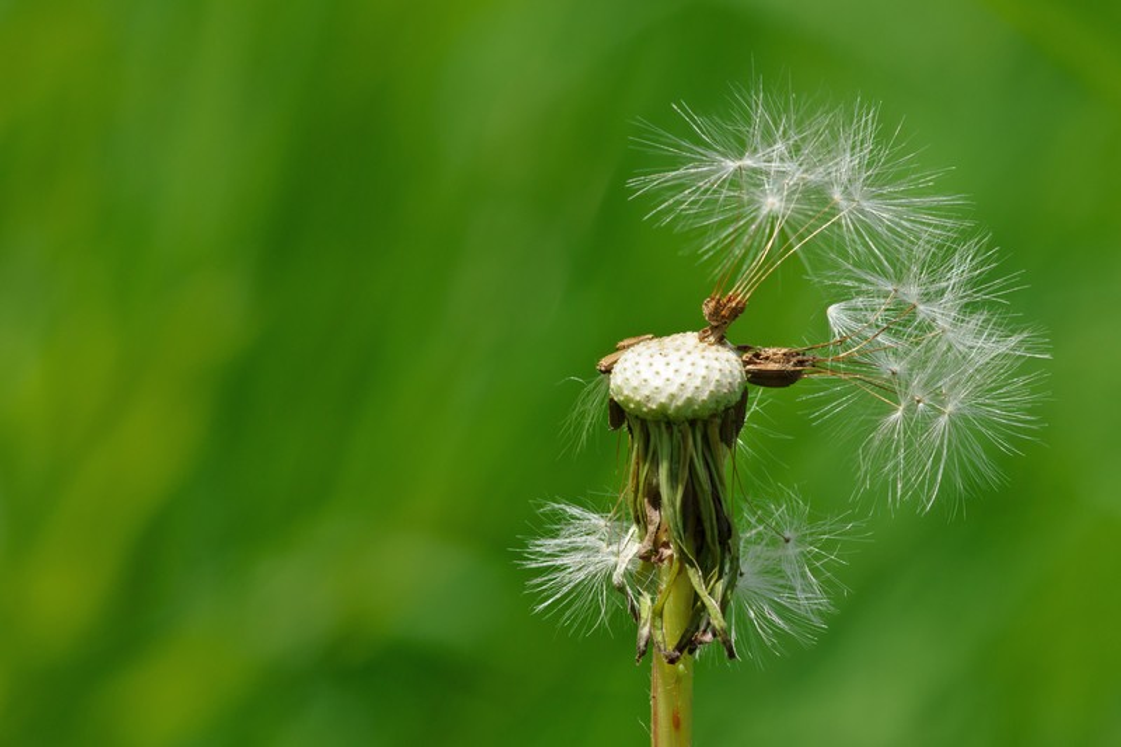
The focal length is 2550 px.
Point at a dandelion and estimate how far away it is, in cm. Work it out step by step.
Location: (865, 372)
Opposite edges: (652, 730), (898, 142)
Apparent size = sqrt((898 - 652)^2 + (730 - 142)^2) = 637 px
Actual size: about 4.5 cm
Depth = focal length * actual size / apparent size = 2550 * 4.5 / 637 = 18.0 cm
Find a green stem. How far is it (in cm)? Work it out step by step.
Location: (673, 674)
Opposite edges: (670, 746), (676, 562)
Apparent size = sqrt((676 - 670)^2 + (746 - 562)^2) = 184 px
Actual size: about 1.1 cm
Depth = focal length * actual size / apparent size = 2550 * 1.1 / 184 = 15.2 cm
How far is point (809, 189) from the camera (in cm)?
18.3
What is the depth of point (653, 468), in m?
0.160
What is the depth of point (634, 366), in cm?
15.6
